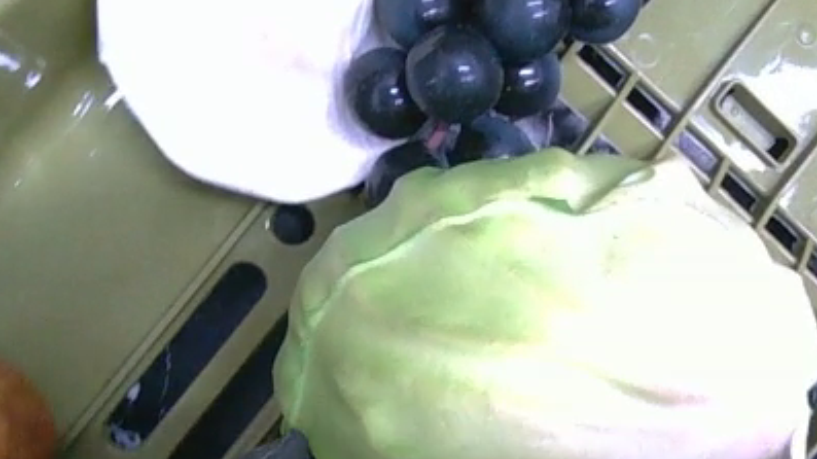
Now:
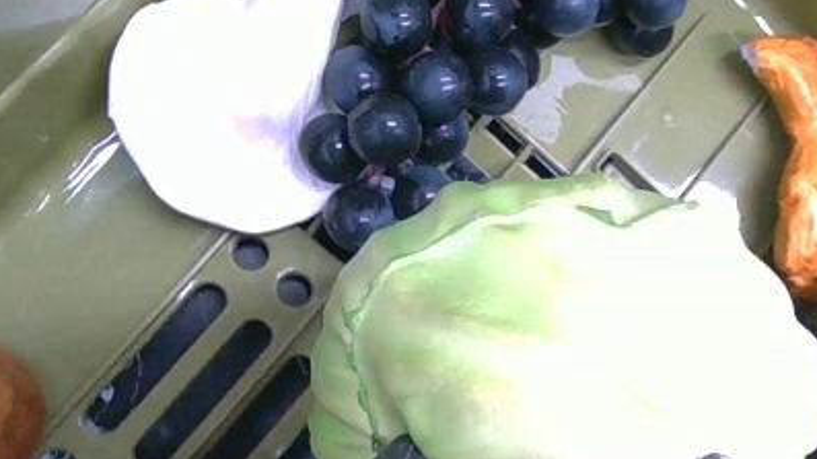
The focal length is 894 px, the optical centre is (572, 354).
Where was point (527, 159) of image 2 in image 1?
[630, 95]
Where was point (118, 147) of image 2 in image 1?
[118, 99]
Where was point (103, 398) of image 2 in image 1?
[130, 398]
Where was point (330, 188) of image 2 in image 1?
[383, 145]
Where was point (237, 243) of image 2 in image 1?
[276, 213]
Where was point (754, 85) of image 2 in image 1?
out of view
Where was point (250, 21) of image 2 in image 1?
out of view
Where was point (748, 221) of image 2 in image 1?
out of view
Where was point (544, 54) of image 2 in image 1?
out of view
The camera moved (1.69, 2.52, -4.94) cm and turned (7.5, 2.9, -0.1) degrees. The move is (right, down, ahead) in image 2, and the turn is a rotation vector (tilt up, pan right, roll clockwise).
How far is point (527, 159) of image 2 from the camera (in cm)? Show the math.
Same point in image 1: (630, 95)
Lens distortion: small
With the camera's turn undone = (630, 95) rotated by (-7.5, -2.9, 0.1) degrees = (584, 218)
Shift in y = 218 - 159 = 59 px
Pixels from centre = 218 - 354 = -136 px
Depth = (focal length · move down - pixels from centre · move ahead) / shift = (894 · 2.52 - (-136) · (-4.94)) / 59 = (2252.88 - 671.84) / 59 = 1581.04 / 59 = 26.8 cm
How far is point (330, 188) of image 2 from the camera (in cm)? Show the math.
Same point in image 1: (383, 145)
Lens distortion: small
With the camera's turn undone = (383, 145) rotated by (-7.5, -2.9, 0.1) degrees = (340, 263)
Shift in y = 263 - 188 = 75 px
Pixels from centre = 263 - 354 = -91 px
Depth = (focal length · move down - pixels from centre · move ahead) / shift = (894 · 2.52 - (-91) · (-4.94)) / 75 = (2252.88 - 449.54) / 75 = 1803.34 / 75 = 24.0 cm
